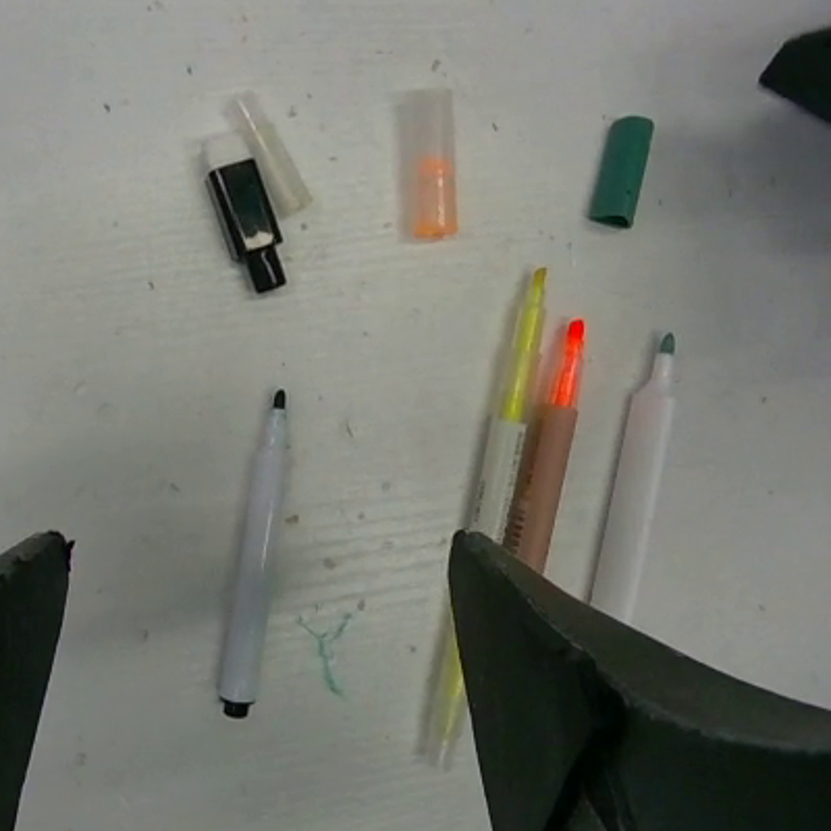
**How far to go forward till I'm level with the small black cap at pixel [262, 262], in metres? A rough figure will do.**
About 0.09 m

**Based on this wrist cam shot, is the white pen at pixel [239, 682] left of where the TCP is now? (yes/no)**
Yes

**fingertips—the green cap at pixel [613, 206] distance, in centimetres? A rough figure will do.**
About 15 cm

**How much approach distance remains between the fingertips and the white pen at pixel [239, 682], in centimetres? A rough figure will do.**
About 1 cm

